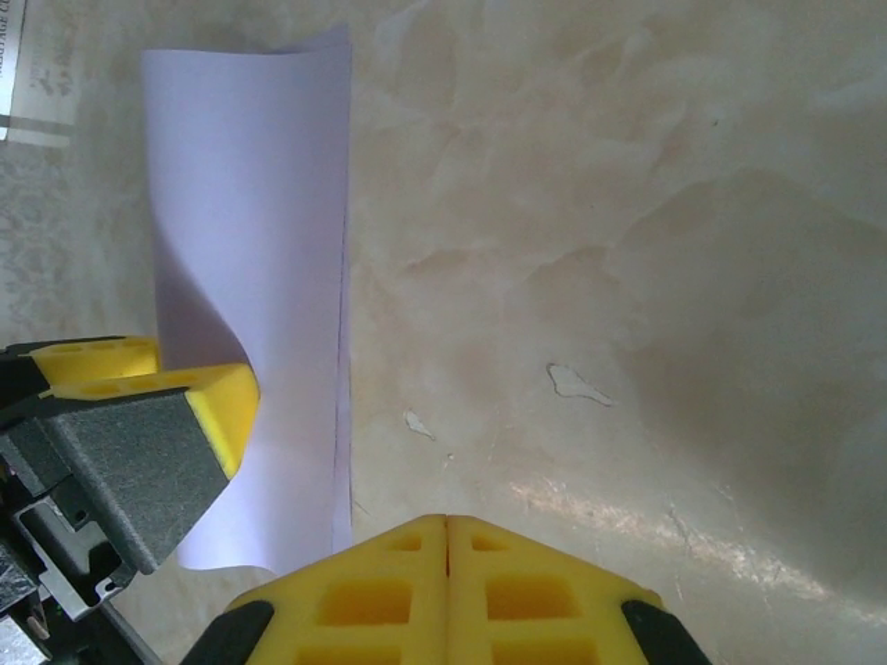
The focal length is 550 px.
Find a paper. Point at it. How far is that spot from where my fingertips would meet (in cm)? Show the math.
Where the fingertips would meet: at (447, 544), depth ~ 9.3 cm
Paper: at (247, 130), depth ~ 19.4 cm
Forward = object depth - fingertip depth = 19.4 - 9.3 = 10.1 cm
Right of the fingertips ~ -7.1 cm
Down from the fingertips ~ -10.9 cm
Distance = sqrt(forward**2 + right**2 + down**2) = sqrt(10.1**2 + (-7.1)**2 + (-10.9)**2) = 16.5 cm
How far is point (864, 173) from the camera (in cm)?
8.5
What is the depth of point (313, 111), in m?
0.17
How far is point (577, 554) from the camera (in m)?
0.13
